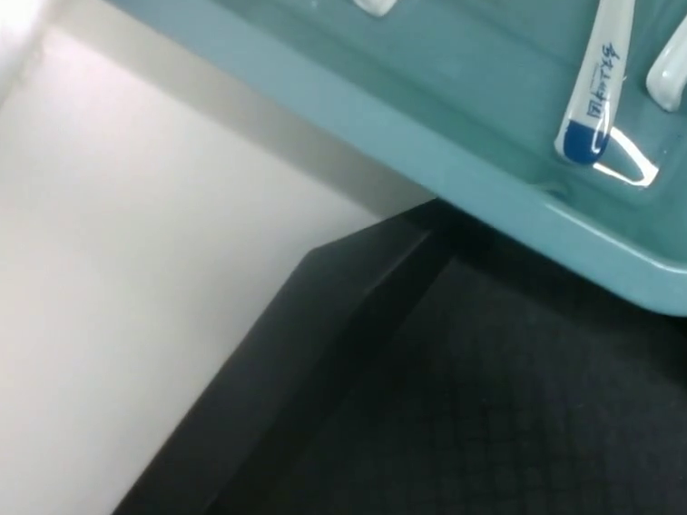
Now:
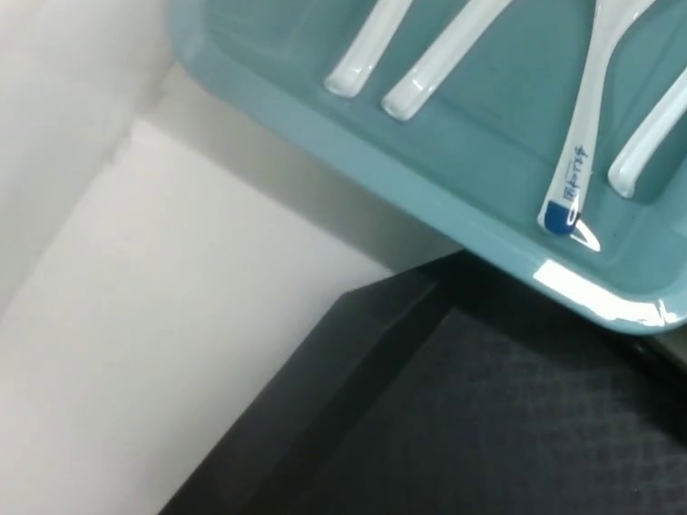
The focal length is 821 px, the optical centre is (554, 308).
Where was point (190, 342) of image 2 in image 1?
[134, 306]
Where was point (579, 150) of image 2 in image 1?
[608, 49]
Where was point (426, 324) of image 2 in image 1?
[418, 282]
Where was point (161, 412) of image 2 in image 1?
[108, 391]
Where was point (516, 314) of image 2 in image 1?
[531, 265]
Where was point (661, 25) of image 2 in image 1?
out of view
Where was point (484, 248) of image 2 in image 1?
[472, 199]
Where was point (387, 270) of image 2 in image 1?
[368, 211]
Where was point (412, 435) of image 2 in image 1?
[408, 415]
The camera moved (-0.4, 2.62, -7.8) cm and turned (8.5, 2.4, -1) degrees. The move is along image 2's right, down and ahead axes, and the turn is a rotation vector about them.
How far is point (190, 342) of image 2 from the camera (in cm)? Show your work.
In image 1: (134, 306)
Lens distortion: small
With the camera's turn undone = (134, 306) rotated by (-8.5, -2.4, 1) degrees = (84, 422)
Parallax in x = 84 - 190 = -106 px
Pixels from centre = 84 - 554 = -470 px
Depth = (focal length * move right - pixels from centre * move ahead) / parallax = (821 * (-0.4) - (-470) * (-7.8)) / (-106) = (-328.4 - 3666) / (-106) = -3994.4 / (-106) = 37.7 cm
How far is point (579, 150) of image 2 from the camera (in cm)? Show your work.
In image 1: (608, 49)
Lens distortion: small
With the camera's turn undone = (608, 49) rotated by (-8.5, -2.4, 1) degrees = (576, 179)
Parallax in y = 179 - 150 = 29 px
Pixels from centre = 179 - 308 = -129 px
Depth = (focal length * move down - pixels from centre * move ahead) / parallax = (821 * 2.62 - (-129) * (-7.8)) / 29 = (2151.02 - 1006.2) / 29 = 1144.82 / 29 = 39.5 cm
